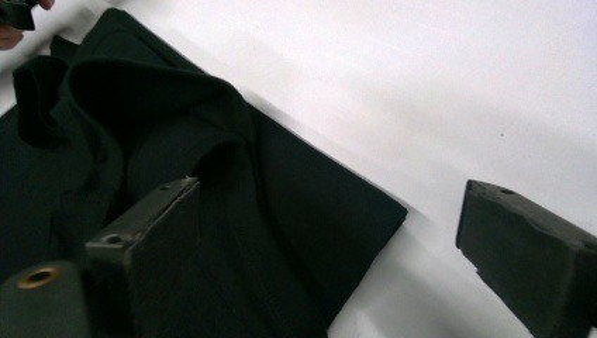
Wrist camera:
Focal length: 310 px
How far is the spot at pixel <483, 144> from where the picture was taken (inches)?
5 in.
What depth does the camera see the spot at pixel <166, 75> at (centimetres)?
17 cm.
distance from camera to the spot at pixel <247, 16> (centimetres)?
25 cm.
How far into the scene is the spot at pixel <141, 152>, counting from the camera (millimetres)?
179 mm.
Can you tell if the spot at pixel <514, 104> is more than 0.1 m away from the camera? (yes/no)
Yes.
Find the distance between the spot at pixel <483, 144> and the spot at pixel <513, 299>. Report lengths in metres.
0.09 m.
